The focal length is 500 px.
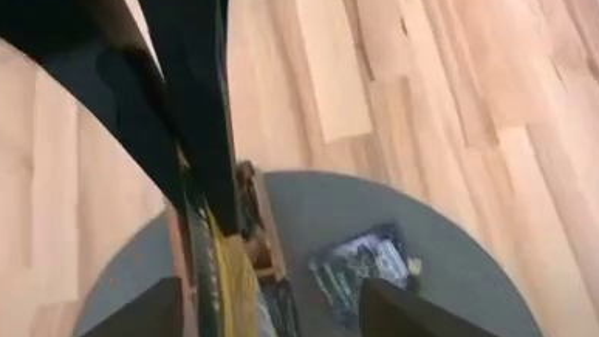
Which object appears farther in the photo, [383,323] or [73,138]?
[73,138]

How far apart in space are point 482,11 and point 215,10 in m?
0.442

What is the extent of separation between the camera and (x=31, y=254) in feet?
1.379

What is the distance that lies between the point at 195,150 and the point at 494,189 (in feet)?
1.172

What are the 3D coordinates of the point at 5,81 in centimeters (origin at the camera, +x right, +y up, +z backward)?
(-31.1, 9.4, -50.1)

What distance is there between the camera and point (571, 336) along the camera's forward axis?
0.374 m

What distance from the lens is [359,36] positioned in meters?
0.490

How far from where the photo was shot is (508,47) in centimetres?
47.3

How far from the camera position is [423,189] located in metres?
0.425

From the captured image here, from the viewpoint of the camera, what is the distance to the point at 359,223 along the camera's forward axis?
414mm

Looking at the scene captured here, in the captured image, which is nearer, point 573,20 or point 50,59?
point 50,59

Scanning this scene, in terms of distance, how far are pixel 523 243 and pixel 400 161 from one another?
112 millimetres

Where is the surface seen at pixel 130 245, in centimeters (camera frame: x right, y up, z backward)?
(-14.7, -6.6, -41.7)

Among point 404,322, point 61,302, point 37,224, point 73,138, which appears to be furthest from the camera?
point 73,138

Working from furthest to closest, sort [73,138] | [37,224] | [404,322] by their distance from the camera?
1. [73,138]
2. [37,224]
3. [404,322]

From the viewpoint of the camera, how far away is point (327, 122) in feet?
1.493

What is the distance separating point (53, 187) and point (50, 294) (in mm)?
102

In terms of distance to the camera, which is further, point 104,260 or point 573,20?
point 573,20

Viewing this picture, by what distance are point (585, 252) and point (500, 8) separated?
22.8cm

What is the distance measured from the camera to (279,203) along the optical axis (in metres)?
0.425

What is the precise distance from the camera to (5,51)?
0.517m

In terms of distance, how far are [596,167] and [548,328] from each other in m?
0.134

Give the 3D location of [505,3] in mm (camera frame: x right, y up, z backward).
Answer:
(181, 146, -492)
